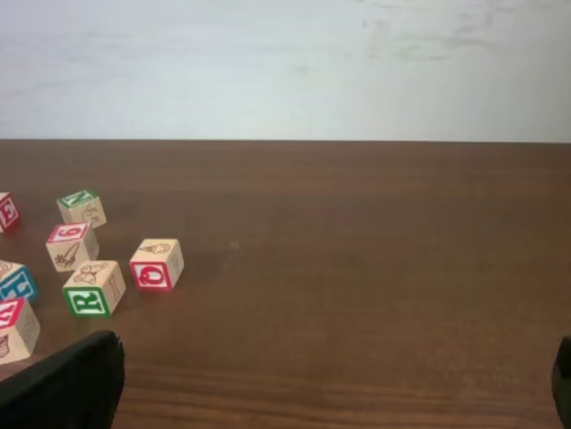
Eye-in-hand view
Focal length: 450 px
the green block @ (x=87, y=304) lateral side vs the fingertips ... left
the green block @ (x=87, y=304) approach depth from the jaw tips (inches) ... 8
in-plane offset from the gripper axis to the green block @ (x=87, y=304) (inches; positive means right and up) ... -7, -6
